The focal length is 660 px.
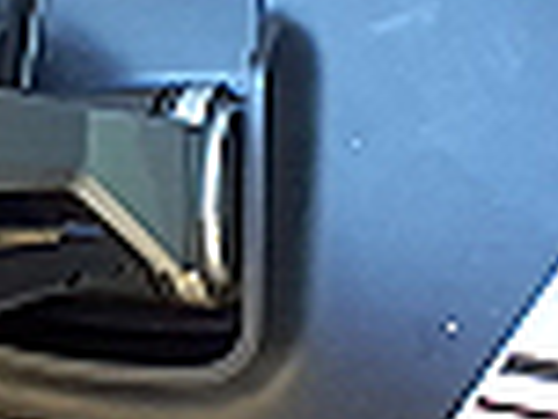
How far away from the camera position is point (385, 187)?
0.390 metres

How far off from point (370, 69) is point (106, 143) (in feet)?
0.628

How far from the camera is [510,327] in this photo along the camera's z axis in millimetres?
378

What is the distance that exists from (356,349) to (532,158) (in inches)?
5.66

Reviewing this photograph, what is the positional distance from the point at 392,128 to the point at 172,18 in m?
0.174

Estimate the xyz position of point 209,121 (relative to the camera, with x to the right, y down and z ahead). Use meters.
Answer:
(-0.036, -0.045, 0.337)

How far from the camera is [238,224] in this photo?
0.358 metres

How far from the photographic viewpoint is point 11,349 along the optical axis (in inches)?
16.60

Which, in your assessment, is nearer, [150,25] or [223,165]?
[223,165]

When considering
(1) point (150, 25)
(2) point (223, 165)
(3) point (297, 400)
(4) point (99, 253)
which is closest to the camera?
(4) point (99, 253)

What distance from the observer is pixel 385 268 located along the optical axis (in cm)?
38.8

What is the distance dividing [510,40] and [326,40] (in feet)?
0.333

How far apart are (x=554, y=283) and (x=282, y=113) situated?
0.572ft

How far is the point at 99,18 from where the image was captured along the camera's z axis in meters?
0.467

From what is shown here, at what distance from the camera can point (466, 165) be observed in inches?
15.16

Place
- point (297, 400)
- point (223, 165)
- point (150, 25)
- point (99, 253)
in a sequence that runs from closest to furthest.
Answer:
point (99, 253) → point (223, 165) → point (297, 400) → point (150, 25)

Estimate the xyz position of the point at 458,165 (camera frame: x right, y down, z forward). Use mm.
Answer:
(100, -25, 386)

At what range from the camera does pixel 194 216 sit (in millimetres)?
328

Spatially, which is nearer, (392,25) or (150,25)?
(392,25)

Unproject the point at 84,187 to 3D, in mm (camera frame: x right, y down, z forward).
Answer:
(-75, -8, 248)

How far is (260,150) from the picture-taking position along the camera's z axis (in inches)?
14.30
